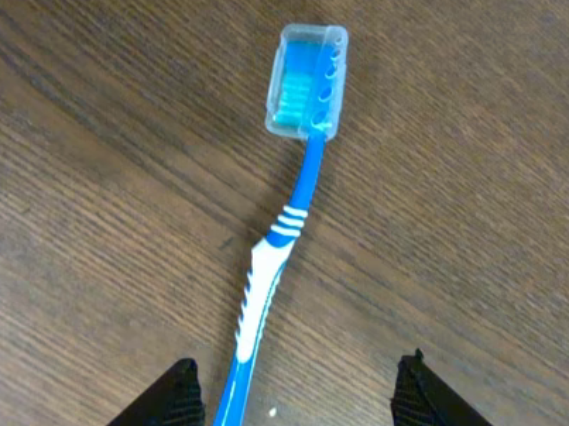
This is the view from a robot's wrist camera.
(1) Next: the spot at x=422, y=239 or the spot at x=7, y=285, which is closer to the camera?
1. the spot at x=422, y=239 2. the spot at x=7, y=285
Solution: 2
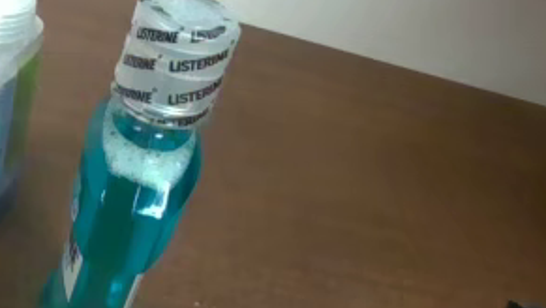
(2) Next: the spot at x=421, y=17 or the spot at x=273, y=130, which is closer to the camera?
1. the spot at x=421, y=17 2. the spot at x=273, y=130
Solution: 2
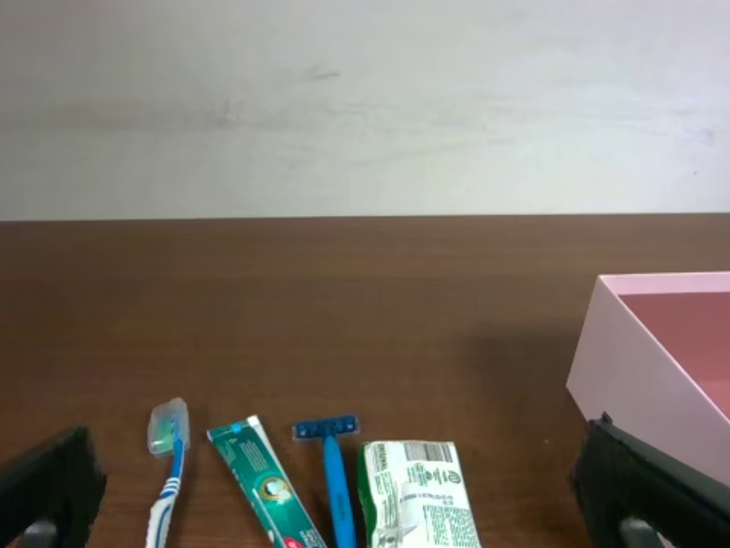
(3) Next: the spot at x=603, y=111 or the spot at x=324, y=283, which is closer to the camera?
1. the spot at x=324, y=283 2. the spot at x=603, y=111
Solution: 1
